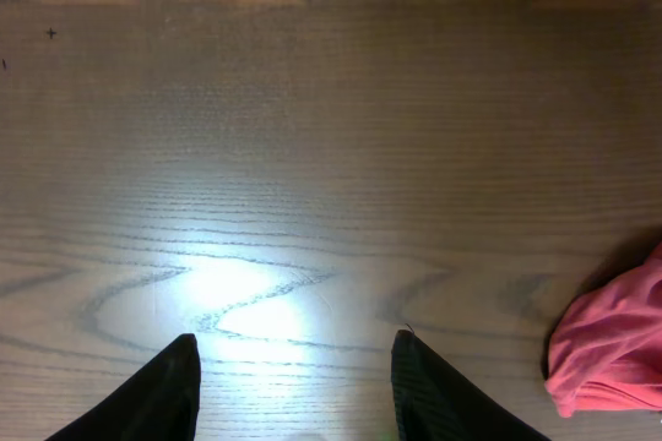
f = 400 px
1. Relative to the gripper, how far over to the left or right is the red cloth near (619, 341)? Roughly is fine.
Right: 23 centimetres.
2. Forward distance along the gripper's pointing direction, fingertips to the red cloth near (619, 341)? Roughly is fine.
15 centimetres.
